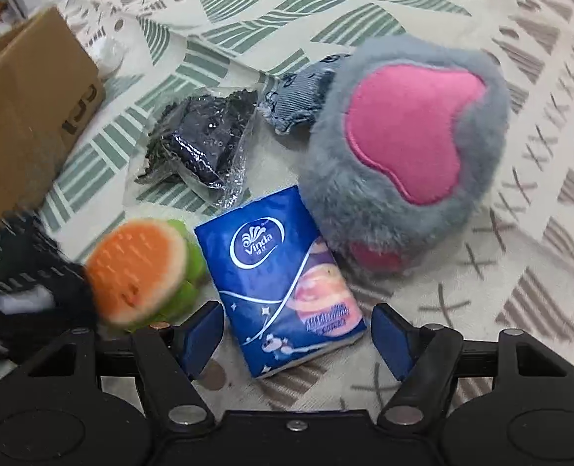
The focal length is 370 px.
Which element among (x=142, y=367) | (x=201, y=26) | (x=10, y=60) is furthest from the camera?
(x=201, y=26)

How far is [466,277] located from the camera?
15.2 centimetres

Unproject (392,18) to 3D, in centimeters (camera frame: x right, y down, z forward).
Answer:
(7.9, -16.1, 23.5)

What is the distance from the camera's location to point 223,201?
0.18 meters

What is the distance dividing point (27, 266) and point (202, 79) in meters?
0.18

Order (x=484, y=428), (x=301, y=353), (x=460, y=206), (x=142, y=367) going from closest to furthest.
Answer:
1. (x=484, y=428)
2. (x=142, y=367)
3. (x=460, y=206)
4. (x=301, y=353)

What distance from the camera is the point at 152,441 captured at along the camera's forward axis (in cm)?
4.9

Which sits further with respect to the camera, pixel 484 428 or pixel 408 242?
pixel 408 242

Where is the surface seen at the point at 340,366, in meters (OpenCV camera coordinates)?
(0.022, 0.056, 0.147)

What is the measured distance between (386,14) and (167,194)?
205mm

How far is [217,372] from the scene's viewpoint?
0.15 m

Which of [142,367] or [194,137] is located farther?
[194,137]

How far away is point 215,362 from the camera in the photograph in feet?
0.52

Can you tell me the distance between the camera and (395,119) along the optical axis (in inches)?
4.37

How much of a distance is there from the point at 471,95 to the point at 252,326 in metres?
0.12

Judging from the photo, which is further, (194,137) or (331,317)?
(194,137)

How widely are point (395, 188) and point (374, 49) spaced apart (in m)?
0.05

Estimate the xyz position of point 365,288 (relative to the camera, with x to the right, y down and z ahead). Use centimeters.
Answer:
(3.5, 2.5, 16.2)

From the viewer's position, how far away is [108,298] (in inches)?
5.78

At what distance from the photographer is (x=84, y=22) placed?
1.164ft

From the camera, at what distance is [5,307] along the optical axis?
11.0 centimetres

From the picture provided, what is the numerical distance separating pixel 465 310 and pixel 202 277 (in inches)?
4.72
